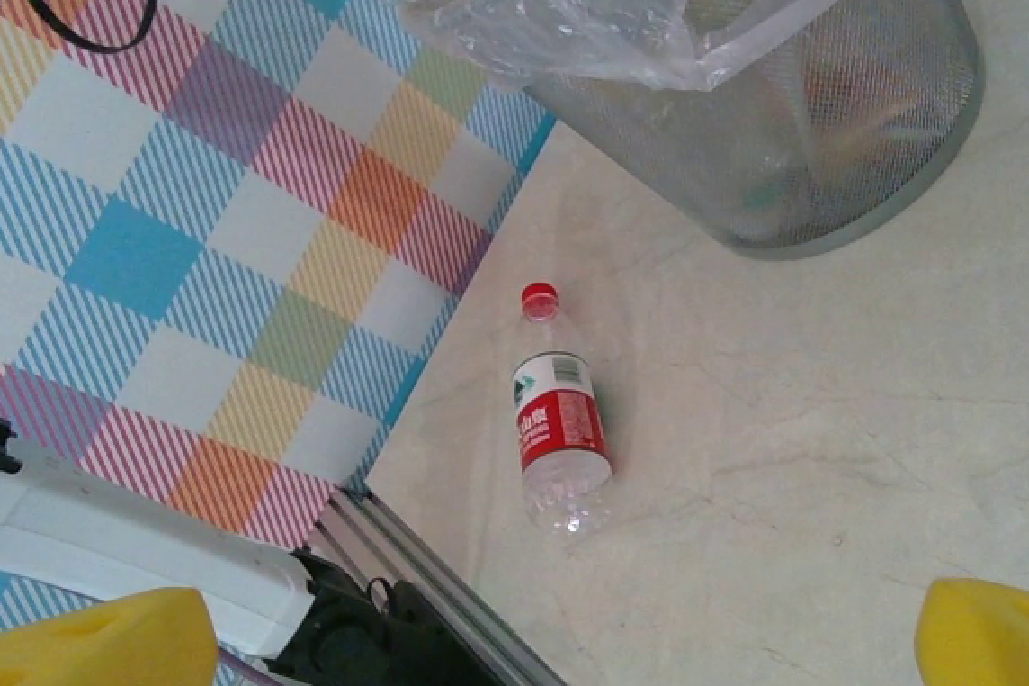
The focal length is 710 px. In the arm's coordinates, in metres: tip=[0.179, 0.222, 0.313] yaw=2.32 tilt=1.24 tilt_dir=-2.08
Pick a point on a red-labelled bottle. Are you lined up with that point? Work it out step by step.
Red-labelled bottle: pixel (565, 463)
Spot straight below the gripper: below the image
Offset right in the image ≈ -0.218 m
Offset up in the image ≈ 0.208 m
Image right, in the arm's axes = (cos(yaw), sin(yaw)) = (cos(2.32), sin(2.32)) = (-0.681, 0.732)
Image up, in the arm's axes = (-sin(yaw), cos(yaw)) = (-0.732, -0.681)
Move = offset right × image right + offset up × image up = -0.218 × (-0.681, 0.732) + 0.208 × (-0.732, -0.681) = (-0.004, -0.301) m
Target = tip + move = (0.179, 0.222) + (-0.004, -0.301) = (0.175, -0.079) m
Distance to move = √((-0.004)² + (-0.301)²) = 0.301 m
Lined up (within 0.02 m)? 0.301 ≥ 0.02, so no
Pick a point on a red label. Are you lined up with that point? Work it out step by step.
Red label: pixel (562, 418)
Spot straight below the gripper: below the image
Offset right in the image ≈ -0.217 m
Offset up in the image ≈ 0.242 m
Image right, in the arm's axes = (cos(yaw), sin(yaw)) = (cos(2.32), sin(2.32)) = (-0.681, 0.732)
Image up, in the arm's axes = (-sin(yaw), cos(yaw)) = (-0.732, -0.681)
Move = offset right × image right + offset up × image up = -0.217 × (-0.681, 0.732) + 0.242 × (-0.732, -0.681) = (-0.029, -0.324) m
Target = tip + move = (0.179, 0.222) + (-0.029, -0.324) = (0.150, -0.102) m
Distance to move = √((-0.029)² + (-0.324)²) = 0.325 m
Lined up (within 0.02 m)? 0.325 ≥ 0.02, so no
